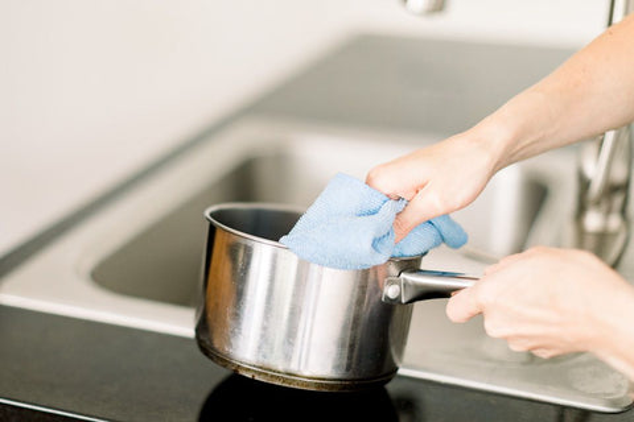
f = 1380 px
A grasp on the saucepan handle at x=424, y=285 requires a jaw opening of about 2.1 cm.
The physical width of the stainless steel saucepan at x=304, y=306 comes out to 15.6 cm.
